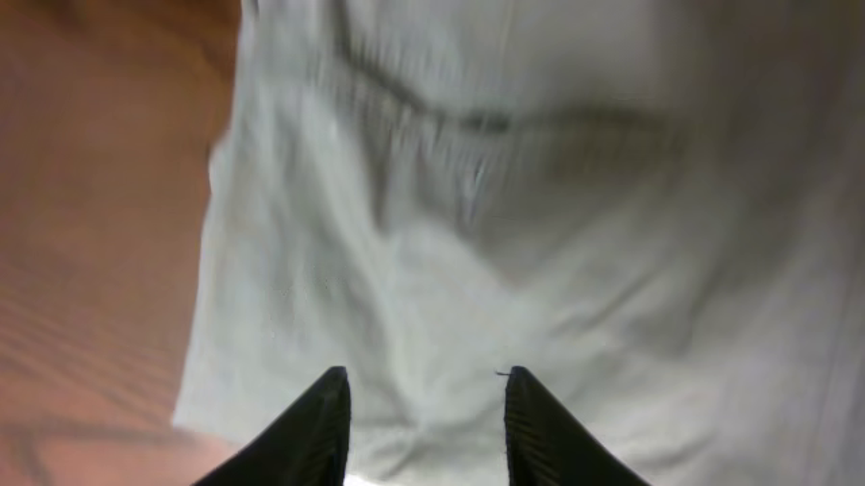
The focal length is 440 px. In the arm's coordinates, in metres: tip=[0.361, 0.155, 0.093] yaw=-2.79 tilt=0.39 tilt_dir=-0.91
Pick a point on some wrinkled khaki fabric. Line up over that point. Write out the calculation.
Wrinkled khaki fabric: at (535, 184)
Spot straight below the gripper: (457, 305)
Offset right in the image ≈ 0.033 m
Offset up in the image ≈ 0.054 m
Image right, in the arm's axes = (cos(yaw), sin(yaw)) = (cos(-2.79), sin(-2.79)) = (-0.939, -0.344)
Image up, in the arm's axes = (-sin(yaw), cos(yaw)) = (0.344, -0.939)
Move = offset right · image right + offset up · image up = 0.033 · (-0.939, -0.344) + 0.054 · (0.344, -0.939) = (-0.012, -0.062) m
New position = tip + move = (0.361, 0.155) + (-0.012, -0.062) = (0.349, 0.093) m
Length of the move = √((-0.012)² + (-0.062)²) = 0.063 m
Already lined up (within 0.02 m)? 0.063 ≥ 0.02, so no
